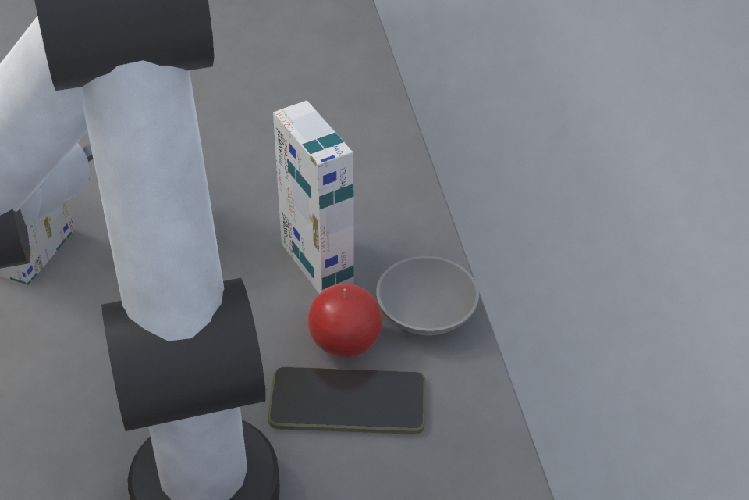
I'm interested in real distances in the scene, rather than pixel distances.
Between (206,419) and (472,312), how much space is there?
0.338 m

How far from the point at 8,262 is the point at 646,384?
130.7cm

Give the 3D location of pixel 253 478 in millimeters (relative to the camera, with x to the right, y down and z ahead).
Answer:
(-102, 194, 975)

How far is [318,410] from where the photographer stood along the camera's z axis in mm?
1061

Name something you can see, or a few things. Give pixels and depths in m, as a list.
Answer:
- phone (347, 400): 1.069 m
- box (315, 195): 1.083 m

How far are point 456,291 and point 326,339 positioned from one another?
160 millimetres

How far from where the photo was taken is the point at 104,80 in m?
0.752

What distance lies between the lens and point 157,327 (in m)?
0.823

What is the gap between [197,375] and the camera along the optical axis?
0.829 meters

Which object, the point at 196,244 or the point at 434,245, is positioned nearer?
the point at 196,244

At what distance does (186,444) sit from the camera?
2.925ft

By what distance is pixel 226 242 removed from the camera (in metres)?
1.230

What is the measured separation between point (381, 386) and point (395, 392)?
0.014m

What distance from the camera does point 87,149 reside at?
1.021 meters

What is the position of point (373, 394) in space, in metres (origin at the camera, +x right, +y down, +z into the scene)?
(-0.001, 0.135, 1.075)

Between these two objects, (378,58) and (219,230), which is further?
(378,58)

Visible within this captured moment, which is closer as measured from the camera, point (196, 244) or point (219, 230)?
point (196, 244)

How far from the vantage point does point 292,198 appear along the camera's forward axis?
44.99 inches
